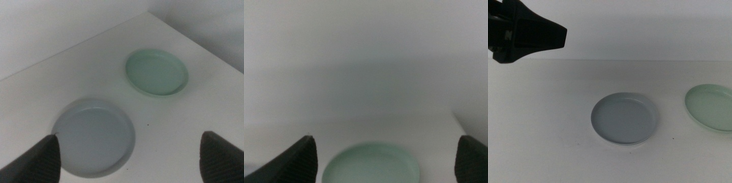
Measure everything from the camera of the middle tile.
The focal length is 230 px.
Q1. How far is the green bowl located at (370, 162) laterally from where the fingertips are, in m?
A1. 0.014 meters to the left

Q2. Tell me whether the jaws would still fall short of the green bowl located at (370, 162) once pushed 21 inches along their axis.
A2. nope

